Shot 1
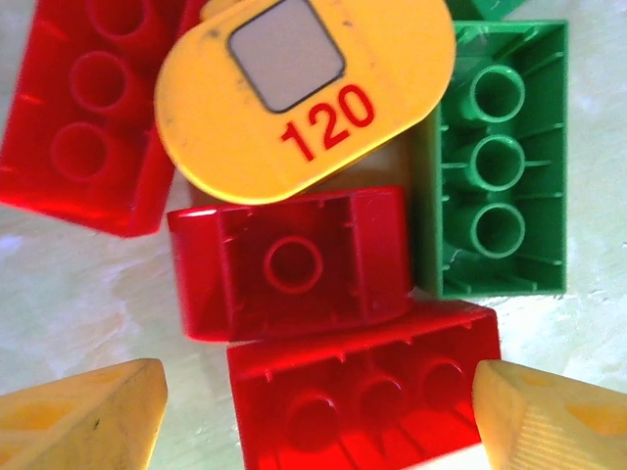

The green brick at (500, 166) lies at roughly 9.6cm from the camera.
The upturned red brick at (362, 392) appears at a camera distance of 8.8cm.
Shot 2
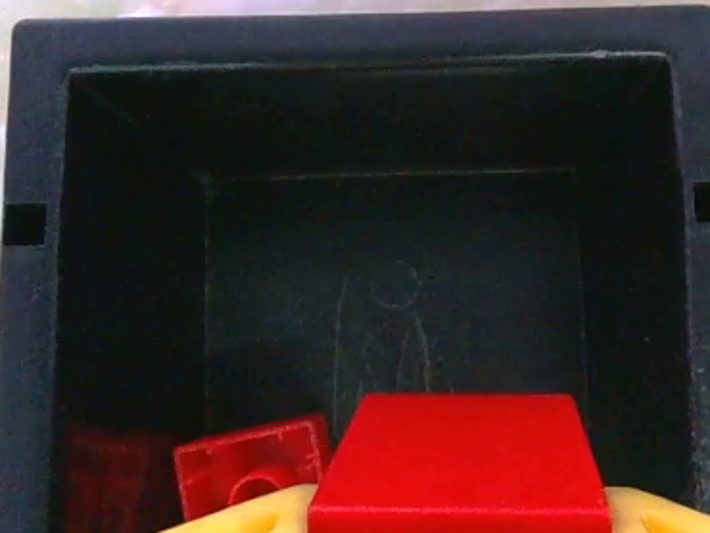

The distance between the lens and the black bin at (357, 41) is 12.7cm.
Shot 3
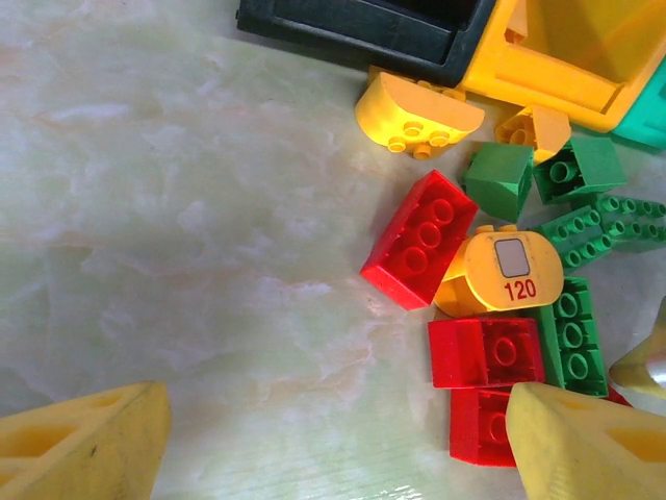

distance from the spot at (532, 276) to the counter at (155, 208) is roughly 18.0cm
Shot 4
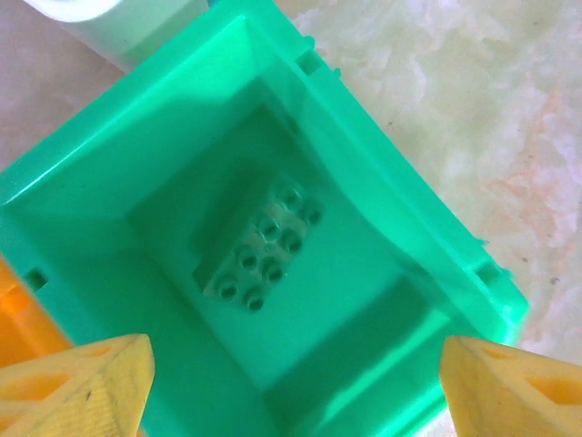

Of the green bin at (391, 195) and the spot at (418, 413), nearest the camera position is the green bin at (391, 195).
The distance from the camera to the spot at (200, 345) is 16.4cm.
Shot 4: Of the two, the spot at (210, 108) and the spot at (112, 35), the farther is the spot at (210, 108).
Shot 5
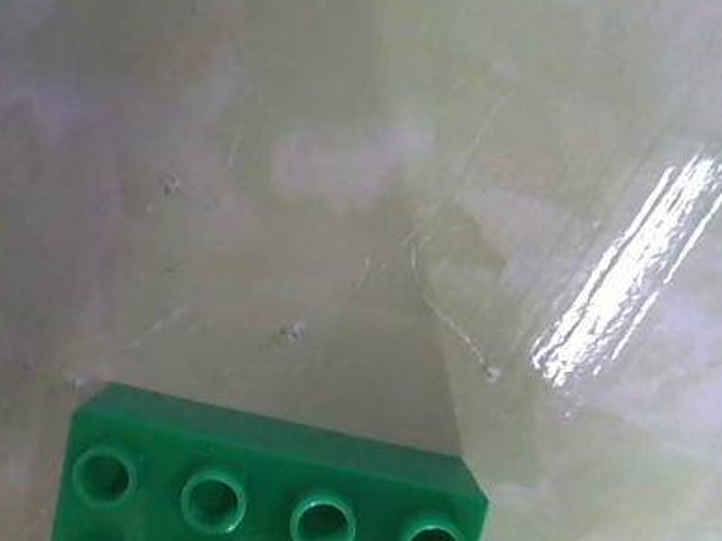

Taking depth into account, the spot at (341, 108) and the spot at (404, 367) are 4.4cm apart.
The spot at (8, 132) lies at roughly 11.8cm from the camera.
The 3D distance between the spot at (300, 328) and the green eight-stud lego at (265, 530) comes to 3.4cm.
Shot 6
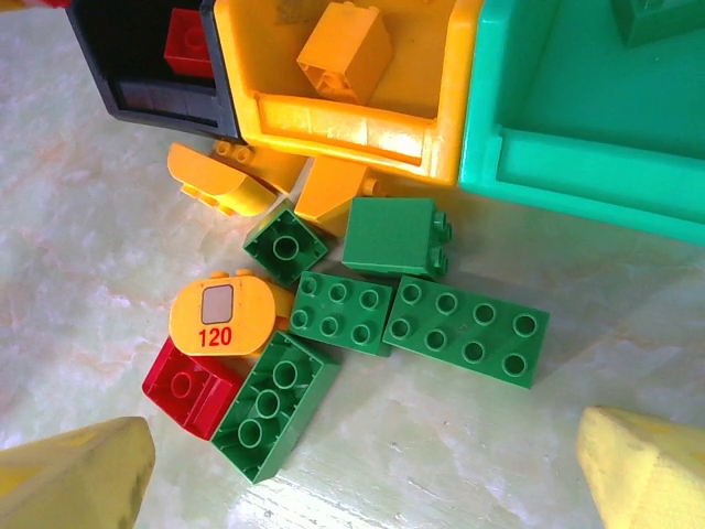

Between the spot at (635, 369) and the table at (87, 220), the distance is 34.8cm.
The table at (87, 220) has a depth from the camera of 31.3cm.
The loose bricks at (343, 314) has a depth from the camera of 19.9cm.
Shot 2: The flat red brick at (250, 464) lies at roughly 17.2cm from the camera.
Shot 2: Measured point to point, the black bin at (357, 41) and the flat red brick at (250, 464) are 9.6cm apart.
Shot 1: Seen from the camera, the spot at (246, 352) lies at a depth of 9.1cm.
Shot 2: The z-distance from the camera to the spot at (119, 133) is 14.8cm.
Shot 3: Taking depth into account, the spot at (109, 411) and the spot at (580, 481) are 8.2cm apart.
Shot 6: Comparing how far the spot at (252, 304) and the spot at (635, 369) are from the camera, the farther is the spot at (252, 304).
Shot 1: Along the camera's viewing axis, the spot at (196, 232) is 8.7cm out.
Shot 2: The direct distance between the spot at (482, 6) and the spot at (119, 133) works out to 10.9cm.
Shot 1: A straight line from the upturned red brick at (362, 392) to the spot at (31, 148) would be 9.2cm long.
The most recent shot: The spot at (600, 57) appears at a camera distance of 20.2cm.
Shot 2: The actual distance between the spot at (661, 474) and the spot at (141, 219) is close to 11.3cm.
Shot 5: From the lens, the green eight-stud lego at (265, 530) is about 10.9cm away.
